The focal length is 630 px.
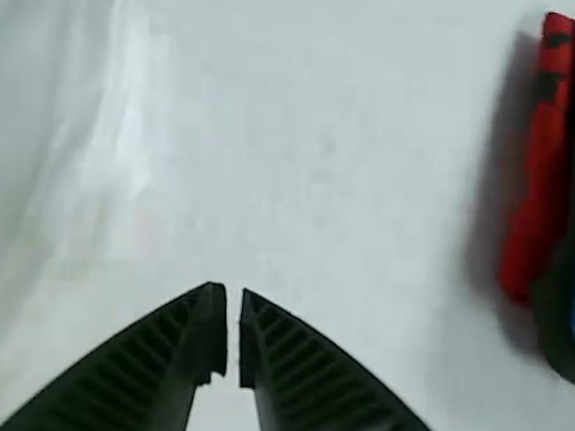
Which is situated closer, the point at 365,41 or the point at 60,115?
the point at 60,115

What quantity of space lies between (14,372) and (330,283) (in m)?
0.115

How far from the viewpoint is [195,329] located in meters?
0.117

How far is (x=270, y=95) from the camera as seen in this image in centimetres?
26.0

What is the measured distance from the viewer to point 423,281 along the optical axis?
249 millimetres

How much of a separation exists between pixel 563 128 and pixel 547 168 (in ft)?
0.059

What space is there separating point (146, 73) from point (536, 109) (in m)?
0.160

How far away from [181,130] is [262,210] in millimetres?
45

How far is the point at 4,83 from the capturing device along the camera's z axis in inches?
9.25

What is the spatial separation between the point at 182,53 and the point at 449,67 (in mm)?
119

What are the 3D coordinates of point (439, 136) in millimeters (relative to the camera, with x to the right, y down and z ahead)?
(65, -34, 273)

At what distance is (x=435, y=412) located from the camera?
0.767 feet

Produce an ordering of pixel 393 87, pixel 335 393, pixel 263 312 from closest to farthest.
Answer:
1. pixel 335 393
2. pixel 263 312
3. pixel 393 87

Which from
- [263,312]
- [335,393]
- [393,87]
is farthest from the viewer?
[393,87]

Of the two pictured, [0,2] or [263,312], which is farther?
[0,2]

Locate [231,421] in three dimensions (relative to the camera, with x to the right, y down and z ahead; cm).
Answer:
(-1.9, 7.1, 21.6)

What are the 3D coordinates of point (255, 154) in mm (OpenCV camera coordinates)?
(-13, -24, 250)

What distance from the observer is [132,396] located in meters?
0.097

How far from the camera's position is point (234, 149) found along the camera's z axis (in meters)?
0.248

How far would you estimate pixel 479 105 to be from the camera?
0.927 feet

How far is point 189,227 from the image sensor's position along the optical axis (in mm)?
234

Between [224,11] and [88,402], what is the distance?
0.208m
